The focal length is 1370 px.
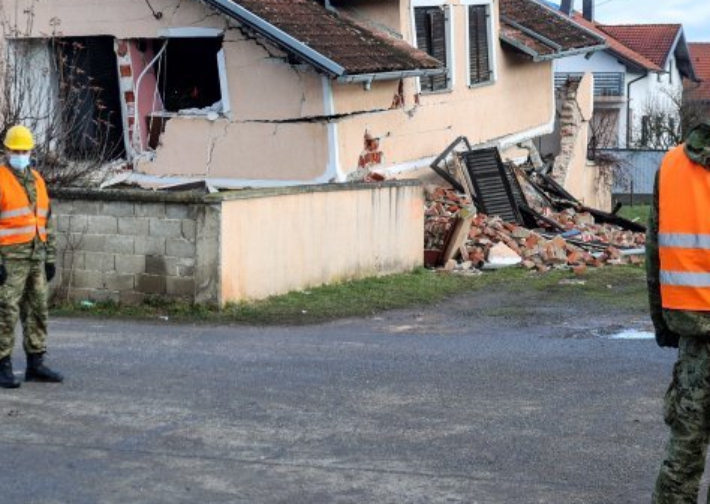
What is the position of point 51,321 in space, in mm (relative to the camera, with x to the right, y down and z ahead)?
(-3013, 691, 13650)

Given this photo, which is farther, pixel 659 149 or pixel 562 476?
pixel 659 149

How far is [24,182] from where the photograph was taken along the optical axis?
967cm

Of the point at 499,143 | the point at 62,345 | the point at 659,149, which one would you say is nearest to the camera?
the point at 62,345

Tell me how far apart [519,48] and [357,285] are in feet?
35.9

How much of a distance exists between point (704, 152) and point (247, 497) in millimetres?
2882

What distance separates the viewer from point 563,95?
3035cm

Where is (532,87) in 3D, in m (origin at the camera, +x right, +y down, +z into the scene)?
(3.57, -3.30, 27.56)

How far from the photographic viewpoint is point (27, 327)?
9.79 metres

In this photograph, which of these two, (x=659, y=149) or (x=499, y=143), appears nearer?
(x=499, y=143)

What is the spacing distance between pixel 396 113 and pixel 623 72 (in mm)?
33081

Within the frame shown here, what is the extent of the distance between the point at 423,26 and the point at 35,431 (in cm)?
1571

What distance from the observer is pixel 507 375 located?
994 centimetres

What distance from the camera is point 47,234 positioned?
32.1 ft

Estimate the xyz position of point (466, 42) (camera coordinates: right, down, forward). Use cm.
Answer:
(200, -374, 2451)

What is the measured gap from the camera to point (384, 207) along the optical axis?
18.0 metres

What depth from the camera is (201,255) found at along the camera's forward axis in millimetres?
14248

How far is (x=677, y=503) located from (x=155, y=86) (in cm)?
1705

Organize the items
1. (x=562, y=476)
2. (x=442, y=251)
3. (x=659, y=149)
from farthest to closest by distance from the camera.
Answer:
(x=659, y=149) > (x=442, y=251) > (x=562, y=476)

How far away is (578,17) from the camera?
57576mm

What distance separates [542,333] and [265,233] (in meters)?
3.69

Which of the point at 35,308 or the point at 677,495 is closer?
the point at 677,495

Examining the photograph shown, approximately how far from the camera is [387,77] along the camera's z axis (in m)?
20.1
